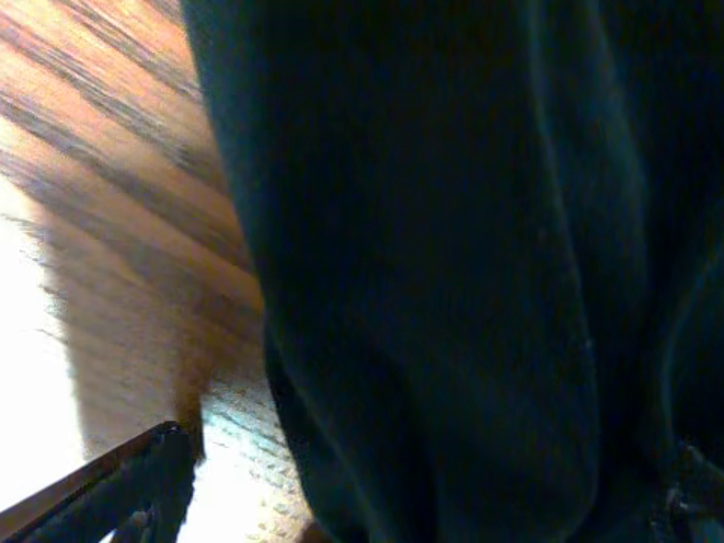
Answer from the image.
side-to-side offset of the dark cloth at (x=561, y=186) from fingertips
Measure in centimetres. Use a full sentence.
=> The TCP must translate sideways to align with the dark cloth at (x=561, y=186), by 3.0cm to the right.
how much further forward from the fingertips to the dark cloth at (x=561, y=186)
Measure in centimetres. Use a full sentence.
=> The forward offset of the dark cloth at (x=561, y=186) from the gripper's fingertips along the gripper's pointing direction is 2.0cm.
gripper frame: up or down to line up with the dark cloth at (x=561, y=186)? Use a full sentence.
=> In the tool frame, pointing straight at the dark cloth at (x=561, y=186) requires the gripper to move up.
